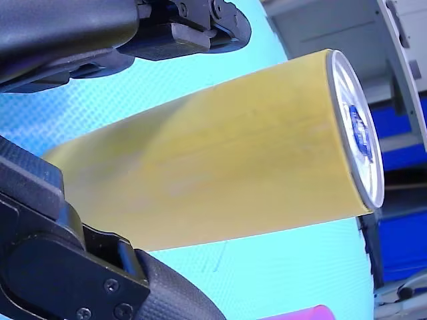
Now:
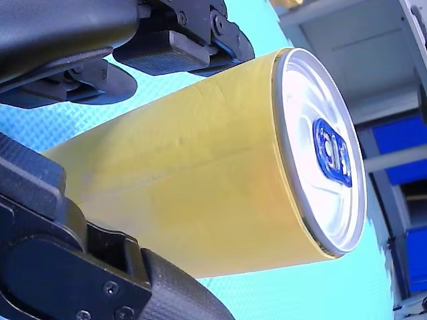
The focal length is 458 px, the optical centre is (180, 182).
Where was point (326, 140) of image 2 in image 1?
[357, 122]
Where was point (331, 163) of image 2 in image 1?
[361, 140]
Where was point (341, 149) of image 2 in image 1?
[365, 130]
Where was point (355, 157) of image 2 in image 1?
[372, 138]
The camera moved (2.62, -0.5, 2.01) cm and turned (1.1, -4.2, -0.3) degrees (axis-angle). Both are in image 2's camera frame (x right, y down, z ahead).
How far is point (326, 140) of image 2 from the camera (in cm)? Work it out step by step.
Match in image 1: (357, 122)
Lens distortion: too large to triangulate
Estimated depth ≈ 9.4 cm
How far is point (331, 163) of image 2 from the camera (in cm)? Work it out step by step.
Match in image 1: (361, 140)
Lens distortion: too large to triangulate
Estimated depth ≈ 9.3 cm
